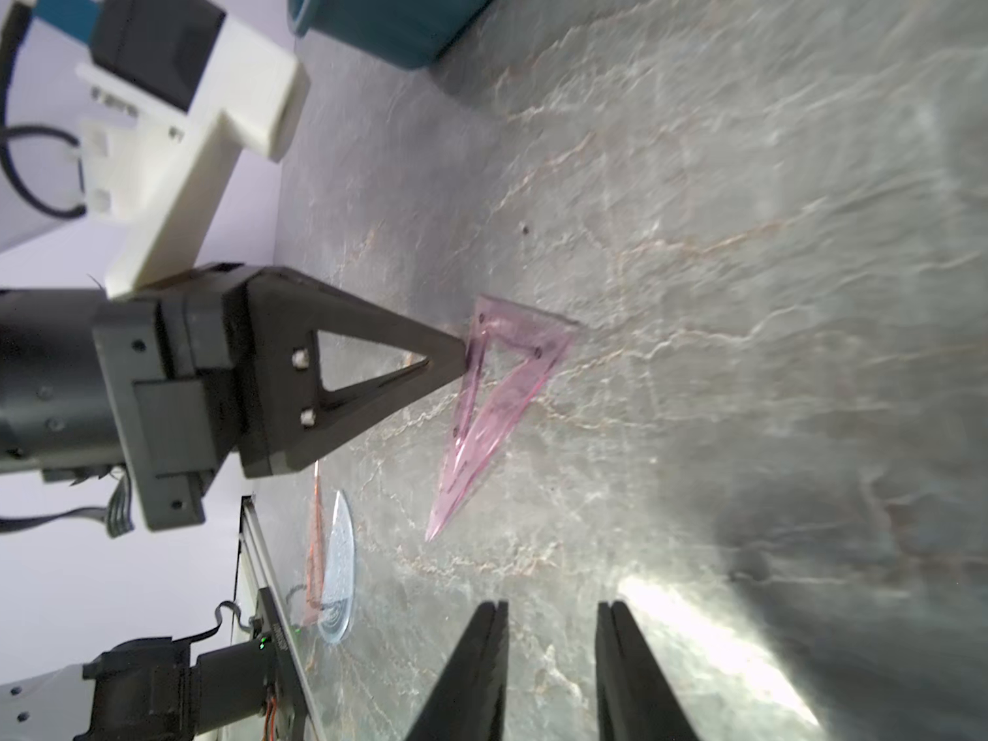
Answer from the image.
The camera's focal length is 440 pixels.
Centering the claw on the pink triangle ruler means moving it 6 mm to the left and 28 mm up.
The fingertips would draw level with the pink triangle ruler after a forward move of 96 mm.
